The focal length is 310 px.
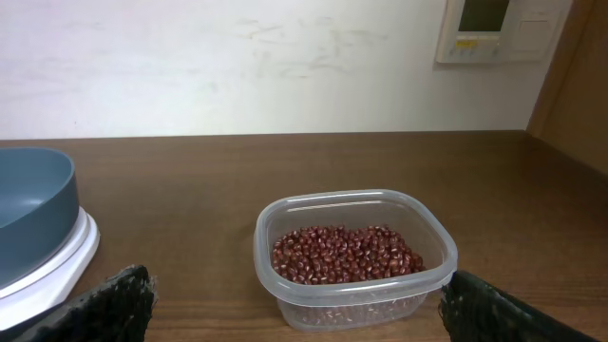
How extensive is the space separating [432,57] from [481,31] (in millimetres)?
89

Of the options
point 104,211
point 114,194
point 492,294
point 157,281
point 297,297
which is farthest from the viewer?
point 114,194

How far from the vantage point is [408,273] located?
0.26m

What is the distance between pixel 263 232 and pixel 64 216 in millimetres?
177

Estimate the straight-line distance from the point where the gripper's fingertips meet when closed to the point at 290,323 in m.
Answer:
0.19

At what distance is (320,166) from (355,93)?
185 millimetres

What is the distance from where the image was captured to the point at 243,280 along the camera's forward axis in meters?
0.31

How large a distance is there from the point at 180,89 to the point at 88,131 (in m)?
0.20

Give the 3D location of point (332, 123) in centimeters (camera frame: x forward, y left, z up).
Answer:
(62.9, -6.5, 9.7)

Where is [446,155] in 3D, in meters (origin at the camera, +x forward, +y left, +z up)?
(0.557, -0.264, 0.028)

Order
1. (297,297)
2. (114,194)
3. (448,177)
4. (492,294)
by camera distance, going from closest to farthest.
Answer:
1. (492,294)
2. (297,297)
3. (114,194)
4. (448,177)

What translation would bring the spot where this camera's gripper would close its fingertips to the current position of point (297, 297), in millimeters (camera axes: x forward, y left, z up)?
(117, 2, -53)

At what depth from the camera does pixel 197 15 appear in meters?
0.51

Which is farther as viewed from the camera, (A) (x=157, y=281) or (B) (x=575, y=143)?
(B) (x=575, y=143)

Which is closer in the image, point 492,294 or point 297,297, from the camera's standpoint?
point 492,294

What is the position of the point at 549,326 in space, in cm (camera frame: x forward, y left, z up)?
(6.1, -4.9, -3.1)

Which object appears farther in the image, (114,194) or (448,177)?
(448,177)

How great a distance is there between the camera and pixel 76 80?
1.777 ft

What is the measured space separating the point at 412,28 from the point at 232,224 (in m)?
0.46

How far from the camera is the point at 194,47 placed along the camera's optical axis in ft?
1.75

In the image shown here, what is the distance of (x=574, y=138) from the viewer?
57.5cm

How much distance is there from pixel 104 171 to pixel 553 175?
2.392ft

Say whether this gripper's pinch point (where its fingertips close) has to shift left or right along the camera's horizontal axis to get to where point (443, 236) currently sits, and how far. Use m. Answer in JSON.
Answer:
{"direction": "right", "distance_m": 0.119}

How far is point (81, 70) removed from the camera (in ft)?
1.75

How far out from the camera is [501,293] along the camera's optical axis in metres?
0.07

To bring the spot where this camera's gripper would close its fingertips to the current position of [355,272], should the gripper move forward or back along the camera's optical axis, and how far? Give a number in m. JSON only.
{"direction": "forward", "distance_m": 0.170}

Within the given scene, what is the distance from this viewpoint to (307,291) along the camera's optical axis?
212 mm
